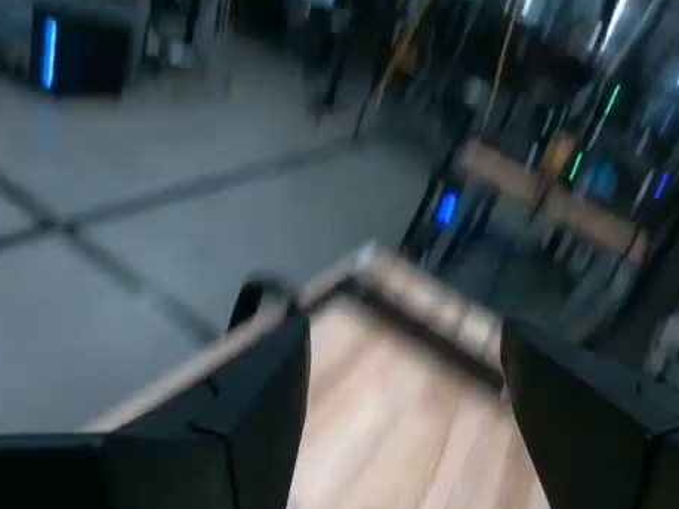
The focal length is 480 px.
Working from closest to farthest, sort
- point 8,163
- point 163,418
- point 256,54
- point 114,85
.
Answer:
1. point 163,418
2. point 8,163
3. point 114,85
4. point 256,54

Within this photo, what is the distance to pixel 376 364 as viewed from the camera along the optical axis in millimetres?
653

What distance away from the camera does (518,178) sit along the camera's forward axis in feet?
6.14

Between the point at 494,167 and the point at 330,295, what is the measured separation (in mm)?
1366

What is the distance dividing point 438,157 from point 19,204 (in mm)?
3624

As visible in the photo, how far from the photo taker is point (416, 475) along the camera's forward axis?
1.716 feet

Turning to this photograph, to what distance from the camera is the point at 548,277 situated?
2.91 metres

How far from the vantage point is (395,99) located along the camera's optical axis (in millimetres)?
4565

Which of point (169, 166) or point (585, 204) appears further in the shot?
point (169, 166)

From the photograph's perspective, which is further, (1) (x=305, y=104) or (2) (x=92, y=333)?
(1) (x=305, y=104)

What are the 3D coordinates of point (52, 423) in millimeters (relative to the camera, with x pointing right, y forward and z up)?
(-749, 1280, -443)

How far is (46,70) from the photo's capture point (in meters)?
2.80

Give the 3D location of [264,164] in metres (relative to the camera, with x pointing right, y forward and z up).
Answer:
(-0.488, 3.172, 0.586)

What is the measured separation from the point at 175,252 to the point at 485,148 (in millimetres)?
1419

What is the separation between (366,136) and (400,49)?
82.5 cm

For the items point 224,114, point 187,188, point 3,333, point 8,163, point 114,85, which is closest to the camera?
point 3,333

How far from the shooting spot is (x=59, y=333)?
152.7 cm

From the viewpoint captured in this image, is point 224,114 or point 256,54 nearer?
point 224,114

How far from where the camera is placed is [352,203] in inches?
125.21

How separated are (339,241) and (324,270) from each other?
337 millimetres

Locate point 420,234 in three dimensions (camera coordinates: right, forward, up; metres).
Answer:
(0.460, 2.668, 0.112)

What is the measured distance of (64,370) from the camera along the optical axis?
142.1cm

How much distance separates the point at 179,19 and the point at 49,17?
167.8cm
